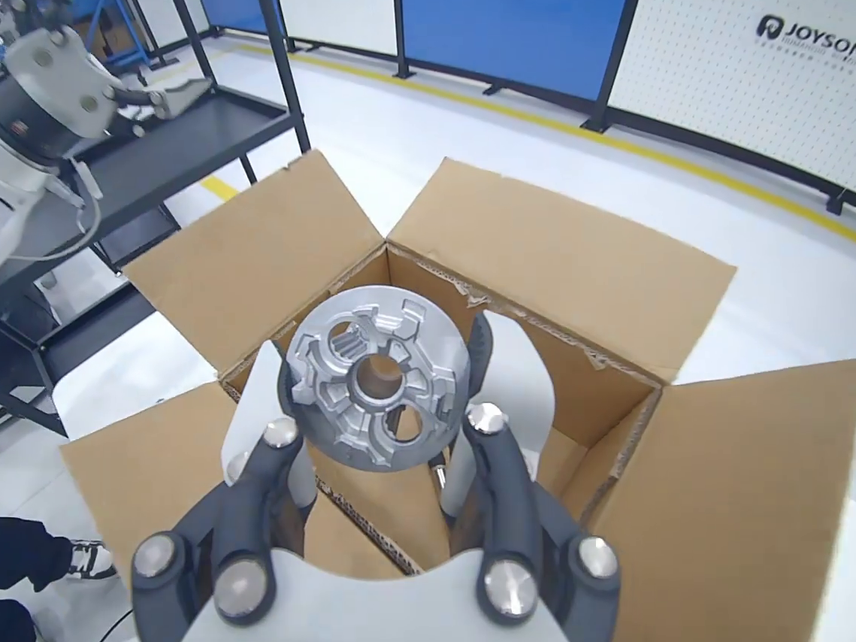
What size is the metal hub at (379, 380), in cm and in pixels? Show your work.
True size ≈ 5.6 cm
Edges: (368, 286), (391, 471)
Size in pixels = √((391 - 368)² + (471 - 286)²) = 186 px
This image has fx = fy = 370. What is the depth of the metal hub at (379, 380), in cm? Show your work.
Distance = focal length × true size / size in pixels = 370 × 5.6 / 186 = 11.1 cm
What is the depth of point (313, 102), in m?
2.355
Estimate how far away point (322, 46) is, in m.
2.767
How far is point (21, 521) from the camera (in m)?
0.853
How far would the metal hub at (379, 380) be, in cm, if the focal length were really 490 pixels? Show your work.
Distance = focal length × true size / size in pixels = 490 × 5.6 / 186 = 14.8 cm
